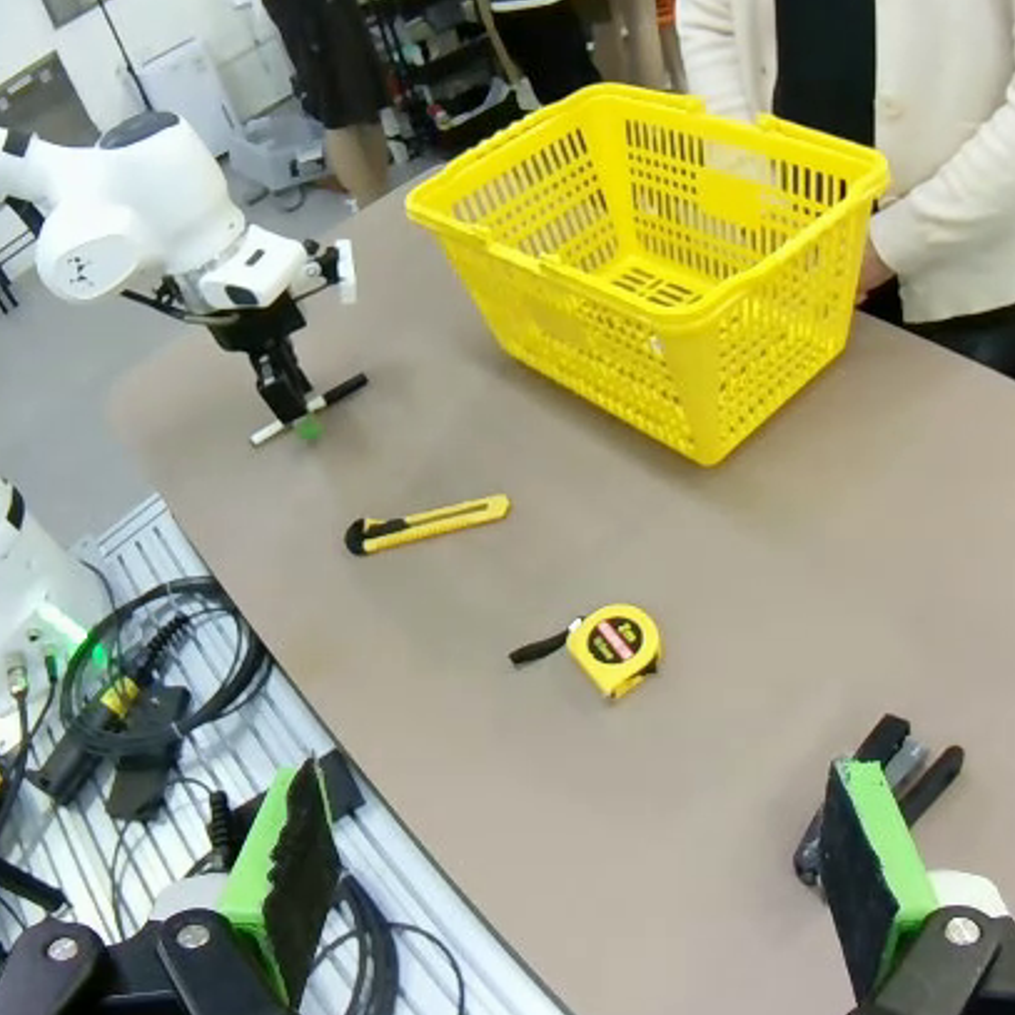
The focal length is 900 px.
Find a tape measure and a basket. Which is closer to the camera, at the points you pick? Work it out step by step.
Tape measure: pixel (612, 642), depth ~ 61.7 cm
Basket: pixel (657, 253), depth ~ 91.0 cm
Compare the depths: 61.7 < 91.0
Closer: tape measure
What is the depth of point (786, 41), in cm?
77.3
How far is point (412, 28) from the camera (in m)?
2.986
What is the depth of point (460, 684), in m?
0.644
